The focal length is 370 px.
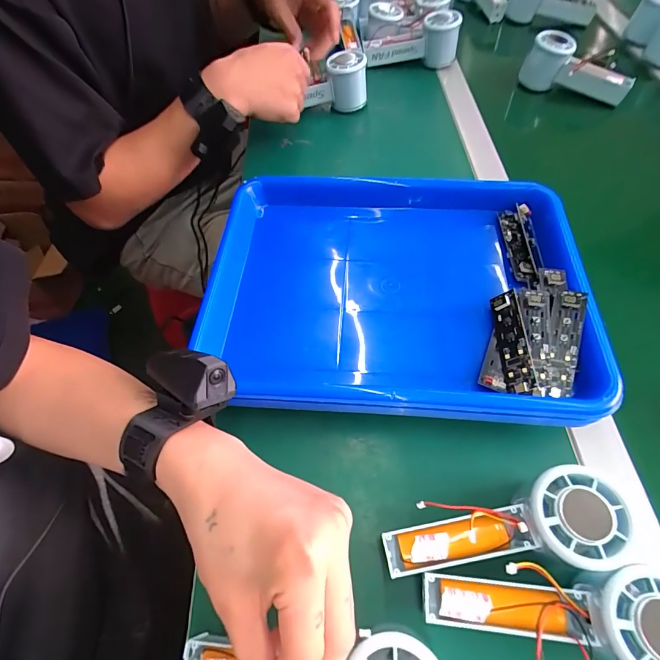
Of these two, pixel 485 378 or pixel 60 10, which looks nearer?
pixel 485 378

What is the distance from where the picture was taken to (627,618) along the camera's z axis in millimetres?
203

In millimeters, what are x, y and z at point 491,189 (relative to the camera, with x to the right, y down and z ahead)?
(167, -146, 386)

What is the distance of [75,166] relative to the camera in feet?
1.352

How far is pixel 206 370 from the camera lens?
23.0 cm

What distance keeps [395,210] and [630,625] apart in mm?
371

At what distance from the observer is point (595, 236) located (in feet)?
2.995

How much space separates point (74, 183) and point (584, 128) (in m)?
0.811

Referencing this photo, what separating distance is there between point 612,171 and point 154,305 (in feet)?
3.442

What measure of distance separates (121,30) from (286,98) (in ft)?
0.671

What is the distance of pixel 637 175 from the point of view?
79.3 centimetres

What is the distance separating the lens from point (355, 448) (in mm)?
309

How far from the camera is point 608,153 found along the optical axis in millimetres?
719

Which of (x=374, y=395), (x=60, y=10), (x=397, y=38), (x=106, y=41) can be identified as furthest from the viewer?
(x=397, y=38)

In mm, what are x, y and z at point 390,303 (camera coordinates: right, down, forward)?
(57, -25, 349)

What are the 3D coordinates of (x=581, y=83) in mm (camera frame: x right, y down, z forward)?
(376, -369, 558)

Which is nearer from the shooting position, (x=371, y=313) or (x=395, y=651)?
(x=395, y=651)

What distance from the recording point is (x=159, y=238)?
0.654 metres

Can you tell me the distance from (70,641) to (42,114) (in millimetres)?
472

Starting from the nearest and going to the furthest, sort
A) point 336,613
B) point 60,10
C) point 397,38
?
1. point 336,613
2. point 60,10
3. point 397,38

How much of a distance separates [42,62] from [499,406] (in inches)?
20.64

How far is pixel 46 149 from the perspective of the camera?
0.394 m

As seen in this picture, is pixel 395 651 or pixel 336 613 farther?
pixel 395 651
